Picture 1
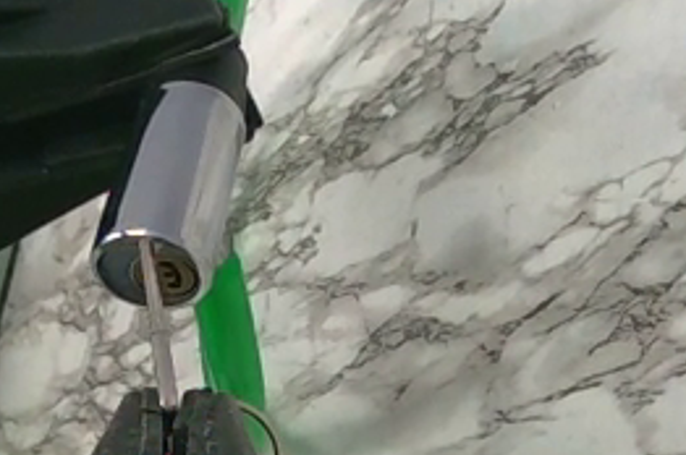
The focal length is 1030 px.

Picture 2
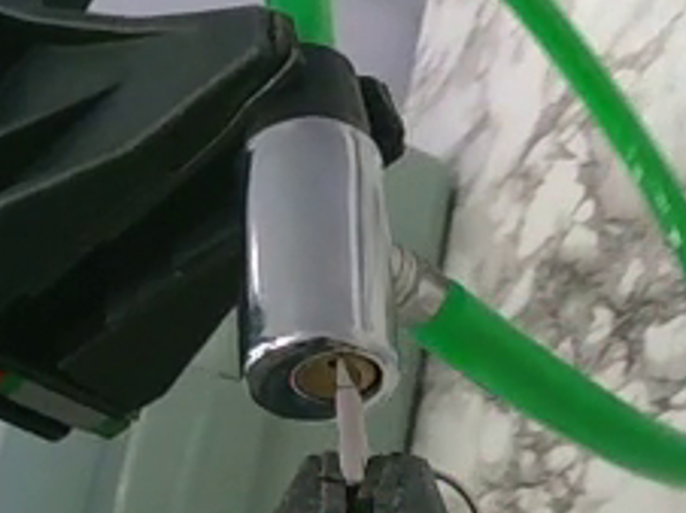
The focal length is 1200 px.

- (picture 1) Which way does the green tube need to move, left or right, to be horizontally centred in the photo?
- Right.
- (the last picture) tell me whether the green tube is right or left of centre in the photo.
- Right.
